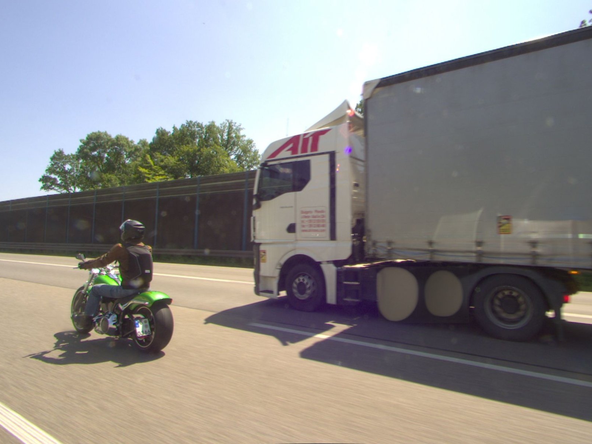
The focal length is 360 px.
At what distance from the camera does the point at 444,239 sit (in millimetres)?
5417

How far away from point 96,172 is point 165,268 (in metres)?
83.6

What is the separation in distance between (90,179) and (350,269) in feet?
264

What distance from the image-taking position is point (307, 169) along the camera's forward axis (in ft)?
23.2

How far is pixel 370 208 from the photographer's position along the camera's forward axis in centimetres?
708

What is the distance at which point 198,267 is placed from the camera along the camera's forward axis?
1692 cm

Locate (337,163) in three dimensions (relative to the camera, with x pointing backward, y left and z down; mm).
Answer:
(-6709, -769, -1043)

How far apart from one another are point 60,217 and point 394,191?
34492mm

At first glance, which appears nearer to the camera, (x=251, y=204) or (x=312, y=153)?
(x=312, y=153)

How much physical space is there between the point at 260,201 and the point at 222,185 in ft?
10.4

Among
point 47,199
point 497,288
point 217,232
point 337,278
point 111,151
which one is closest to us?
point 497,288

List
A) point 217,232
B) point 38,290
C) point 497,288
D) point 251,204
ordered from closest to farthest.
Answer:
1. point 497,288
2. point 38,290
3. point 251,204
4. point 217,232

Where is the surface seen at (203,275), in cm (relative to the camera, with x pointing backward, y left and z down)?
(-1335, 332, 187)

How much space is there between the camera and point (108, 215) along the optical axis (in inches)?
1114

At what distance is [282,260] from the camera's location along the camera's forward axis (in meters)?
7.39

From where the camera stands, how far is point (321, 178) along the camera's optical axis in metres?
6.95

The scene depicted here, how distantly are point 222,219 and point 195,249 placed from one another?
89.7 inches

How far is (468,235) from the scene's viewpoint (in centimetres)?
521

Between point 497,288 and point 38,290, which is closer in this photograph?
point 497,288

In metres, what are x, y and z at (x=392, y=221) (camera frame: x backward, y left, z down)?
(-5.97, -1.60, -0.01)

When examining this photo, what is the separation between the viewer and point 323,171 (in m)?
6.81

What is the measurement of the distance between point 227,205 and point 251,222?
212 cm
